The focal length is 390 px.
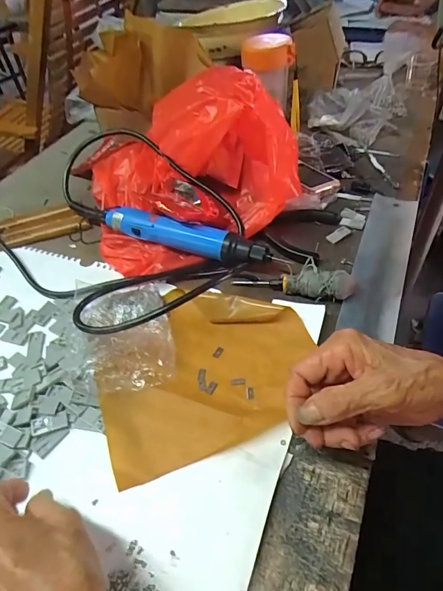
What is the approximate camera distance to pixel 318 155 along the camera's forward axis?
0.566m

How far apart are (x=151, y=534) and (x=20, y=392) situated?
0.170 meters

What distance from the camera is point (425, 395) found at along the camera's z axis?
0.788ft

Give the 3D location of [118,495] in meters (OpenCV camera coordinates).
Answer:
(-0.076, 0.147, 0.286)

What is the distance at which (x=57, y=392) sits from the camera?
0.340 meters

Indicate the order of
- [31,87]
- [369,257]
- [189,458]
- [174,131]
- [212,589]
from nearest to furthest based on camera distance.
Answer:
[212,589] < [189,458] < [369,257] < [174,131] < [31,87]

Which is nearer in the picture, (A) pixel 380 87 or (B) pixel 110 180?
(B) pixel 110 180

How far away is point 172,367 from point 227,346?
5.5cm

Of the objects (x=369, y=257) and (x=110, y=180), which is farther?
(x=110, y=180)

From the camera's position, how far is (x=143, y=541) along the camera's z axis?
10.38 inches

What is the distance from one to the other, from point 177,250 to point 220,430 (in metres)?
0.232

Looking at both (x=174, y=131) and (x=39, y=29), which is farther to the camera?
(x=39, y=29)

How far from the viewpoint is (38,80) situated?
1.185 m

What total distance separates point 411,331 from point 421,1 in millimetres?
898

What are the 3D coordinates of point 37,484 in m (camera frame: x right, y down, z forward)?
(-0.143, 0.146, 0.302)

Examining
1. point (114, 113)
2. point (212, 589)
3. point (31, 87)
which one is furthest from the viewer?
point (31, 87)

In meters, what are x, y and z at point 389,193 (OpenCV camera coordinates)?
(0.219, -0.133, 0.511)

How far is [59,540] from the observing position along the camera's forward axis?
8.01 inches

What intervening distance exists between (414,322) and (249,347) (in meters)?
1.008

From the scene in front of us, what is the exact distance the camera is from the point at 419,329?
3.903ft

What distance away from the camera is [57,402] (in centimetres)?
33.3

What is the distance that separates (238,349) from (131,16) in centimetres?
63.4

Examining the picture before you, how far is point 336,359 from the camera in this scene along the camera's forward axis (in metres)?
0.263
